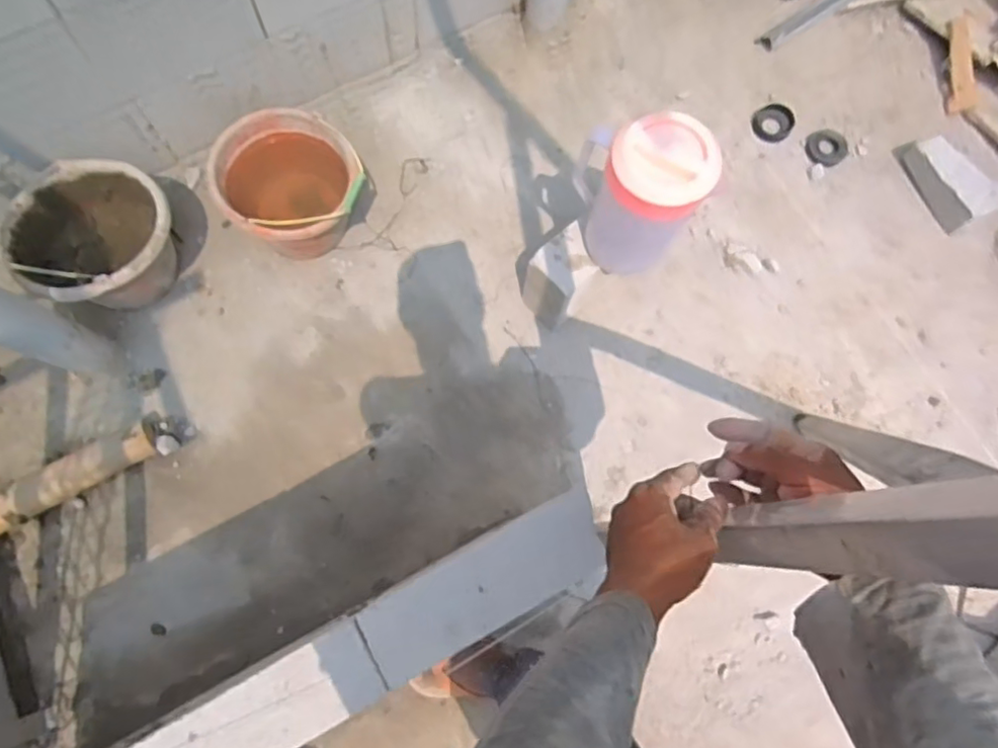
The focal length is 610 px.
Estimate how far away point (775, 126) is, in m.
1.41
